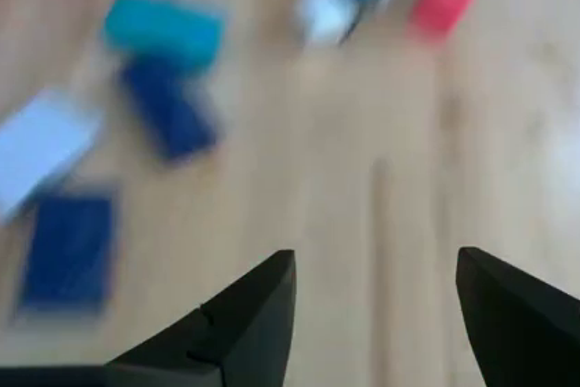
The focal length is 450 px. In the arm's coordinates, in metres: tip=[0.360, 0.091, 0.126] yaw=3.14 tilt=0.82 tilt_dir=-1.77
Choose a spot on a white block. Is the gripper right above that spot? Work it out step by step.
White block: pixel (25, 154)
Where the gripper would land: (311, 345)
Gap right in the picture ~ -0.145 m
Gap up in the picture ~ 0.081 m
Picture right, in the arm's axes = (cos(yaw), sin(yaw)) = (cos(3.14), sin(3.14)) = (-1.000, 0.002)
Picture up, in the arm's axes = (-sin(yaw), cos(yaw)) = (-0.002, -1.000)
Move = gap right * picture right + gap up * picture up = -0.145 * (-1.000, 0.002) + 0.081 * (-0.002, -1.000) = (0.145, -0.081) m
New position = tip + move = (0.360, 0.091) + (0.145, -0.081) = (0.505, 0.010) m
Distance to move = sqrt(0.145**2 + (-0.081)**2) = 0.166 m
Lined up (within 0.02 m)? 0.166 >= 0.02, so no
